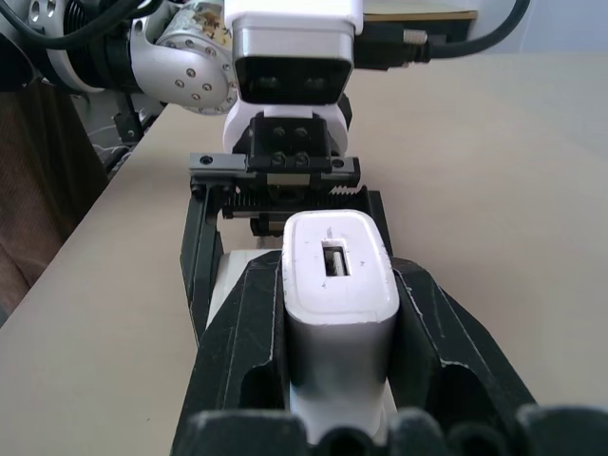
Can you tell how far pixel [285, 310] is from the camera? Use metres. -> Roughly 0.071 metres from the viewpoint.
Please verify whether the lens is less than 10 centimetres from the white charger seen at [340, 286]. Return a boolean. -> true
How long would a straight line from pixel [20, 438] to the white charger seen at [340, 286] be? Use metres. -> 0.143 metres or so.
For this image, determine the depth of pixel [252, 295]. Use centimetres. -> I'd say 7.2 centimetres.
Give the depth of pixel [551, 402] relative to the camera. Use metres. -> Looks like 0.140 metres.
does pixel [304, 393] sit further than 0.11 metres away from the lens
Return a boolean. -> false
